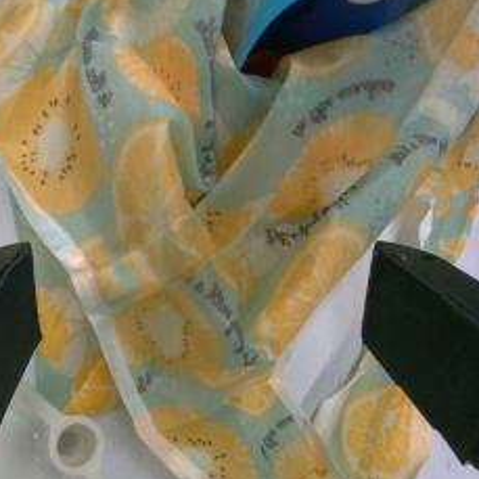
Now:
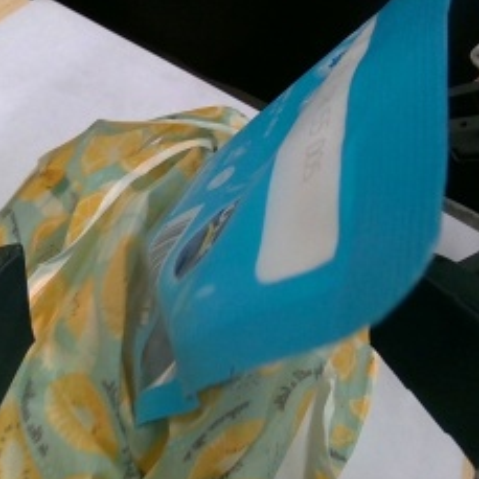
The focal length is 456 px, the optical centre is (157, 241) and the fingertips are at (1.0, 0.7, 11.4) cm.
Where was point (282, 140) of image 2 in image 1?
out of view
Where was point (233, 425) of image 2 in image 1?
[365, 112]
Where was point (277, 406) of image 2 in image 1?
[393, 159]
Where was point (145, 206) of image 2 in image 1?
out of view
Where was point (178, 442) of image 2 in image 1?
[299, 89]
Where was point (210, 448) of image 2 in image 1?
[328, 134]
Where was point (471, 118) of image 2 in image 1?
out of view
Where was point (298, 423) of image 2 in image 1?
[414, 188]
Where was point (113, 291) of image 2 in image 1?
out of view
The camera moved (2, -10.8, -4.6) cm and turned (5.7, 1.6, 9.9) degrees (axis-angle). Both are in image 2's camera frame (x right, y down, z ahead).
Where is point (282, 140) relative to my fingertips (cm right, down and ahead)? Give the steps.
In image 1: out of view, so can't triangulate
Depth by eye ≈ 11.7 cm
Right of the camera = (x - centre x) * depth / focal length = (282 - 157) * 11.7 / 456 = 3.2 cm
Down from the camera = (y - centre y) * depth / focal length = (140 - 241) * 11.7 / 456 = -2.6 cm
Offset = (right, down, depth) - fingertips = (3.2, -2.6, 11.7) - (1.0, 0.7, 11.4) = (2.2, -3.3, 0.3) cm
Between the fingers? no
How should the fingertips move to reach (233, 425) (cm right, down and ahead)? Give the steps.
In image 1: (365, 112)
Lens distortion: small
With the camera's turn undone = (365, 112) rotated by (-5.7, -1.6, -9.9) degrees = (324, 130)
Disparity in y = 130 - 425 = -295 px
Pixels from centre = 130 - 241 = -111 px
Depth = (focal length * move down - pixels from centre * move ahead) / disparity = (456 * (-10.8) - (-111) * (-4.6)) / (-295) = (-4924.8 - 510.6) / (-295) = -5435.4 / (-295) = 18.4 cm
Right of the camera = (x - centre x) * depth / focal length = (233 - 157) * 18.4 / 456 = 3.1 cm
Down from the camera = (y - centre y) * depth / focal length = (425 - 241) * 18.4 / 456 = 7.4 cm
Offset = (right, down, depth) - fingertips = (3.1, 7.4, 18.4) - (1.0, 0.7, 11.4) = (2.1, 6.7, 7.0) cm
Between the fingers? no
